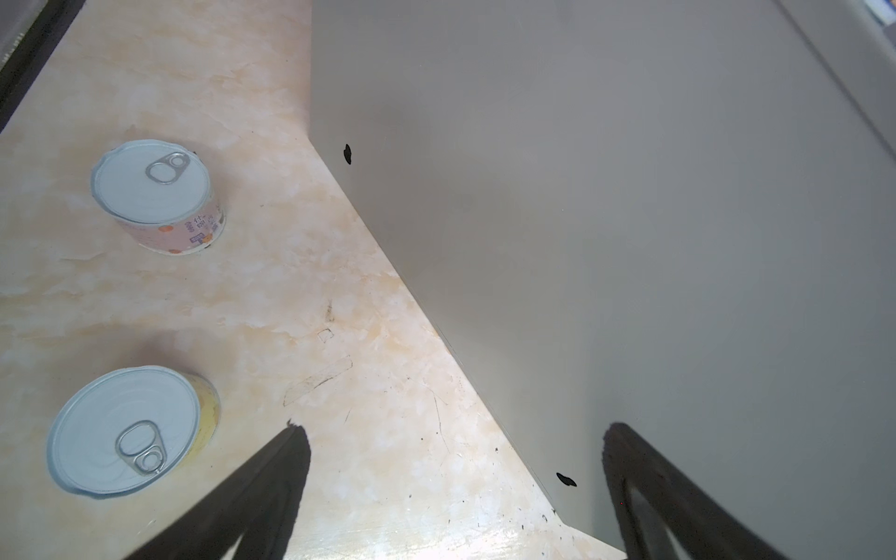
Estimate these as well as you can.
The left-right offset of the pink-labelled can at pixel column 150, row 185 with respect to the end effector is 0.242 m to the left.
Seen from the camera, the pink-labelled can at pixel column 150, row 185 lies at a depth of 0.253 m.
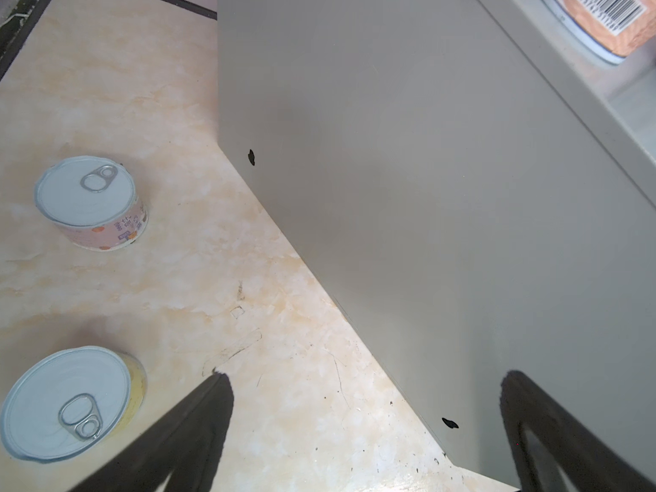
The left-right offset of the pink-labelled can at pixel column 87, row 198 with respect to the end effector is 0.264 m to the left.
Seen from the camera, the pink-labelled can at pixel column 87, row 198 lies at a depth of 0.275 m.
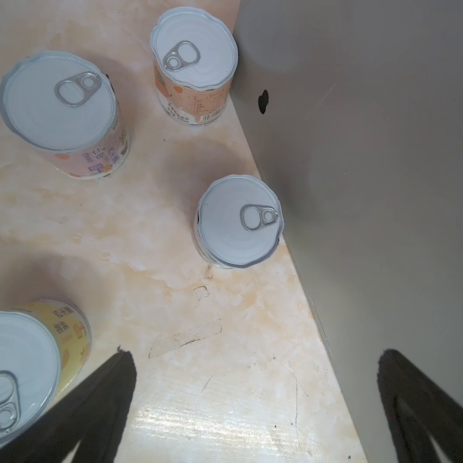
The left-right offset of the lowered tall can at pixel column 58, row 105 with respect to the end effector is 0.142 m to the left.
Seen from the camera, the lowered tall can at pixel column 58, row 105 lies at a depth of 0.190 m.
